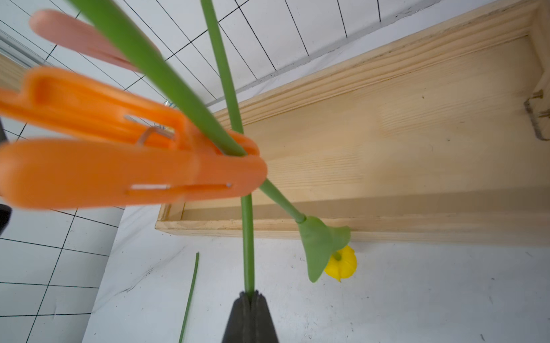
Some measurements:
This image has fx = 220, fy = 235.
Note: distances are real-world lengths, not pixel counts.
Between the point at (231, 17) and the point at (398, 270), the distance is 47.2 centimeters.
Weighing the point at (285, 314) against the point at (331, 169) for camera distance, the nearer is the point at (285, 314).
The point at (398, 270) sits 26.3 centimeters from the camera.
